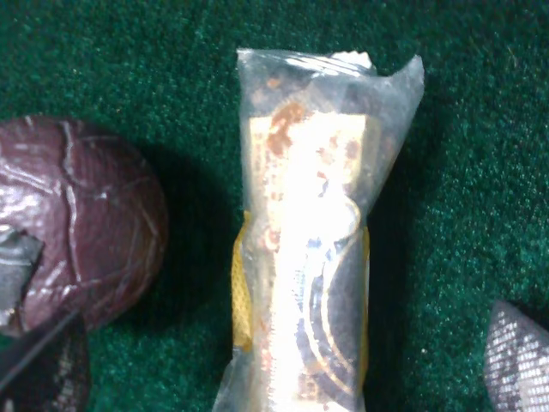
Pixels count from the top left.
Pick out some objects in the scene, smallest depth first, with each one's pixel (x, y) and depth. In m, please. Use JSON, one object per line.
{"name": "dark maroon ball", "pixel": [97, 208], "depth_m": 0.116}
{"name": "clear plastic snack package", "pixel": [322, 136], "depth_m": 0.118}

